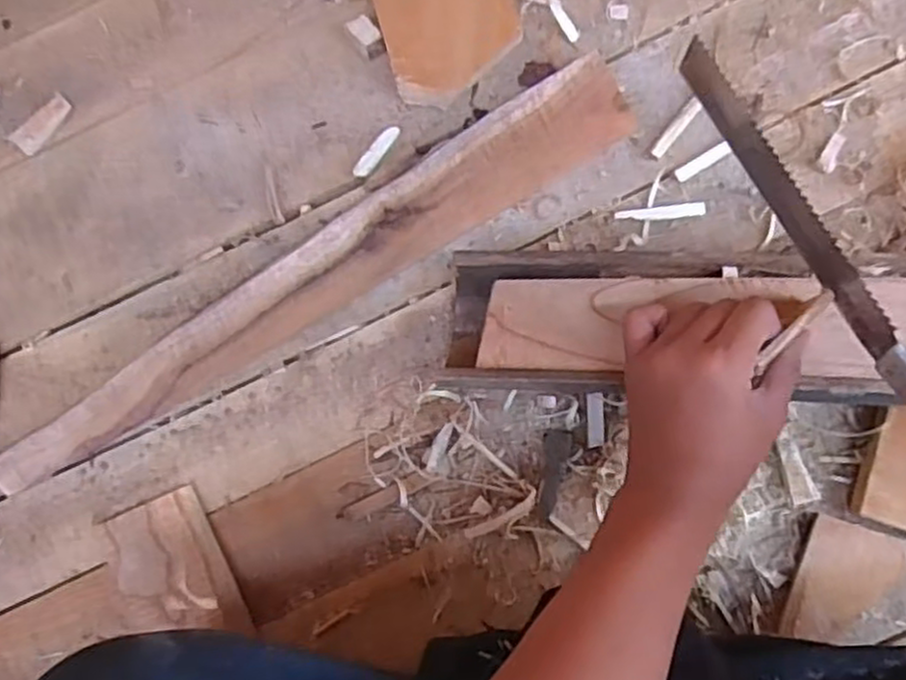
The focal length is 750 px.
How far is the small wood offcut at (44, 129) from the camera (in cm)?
54.2
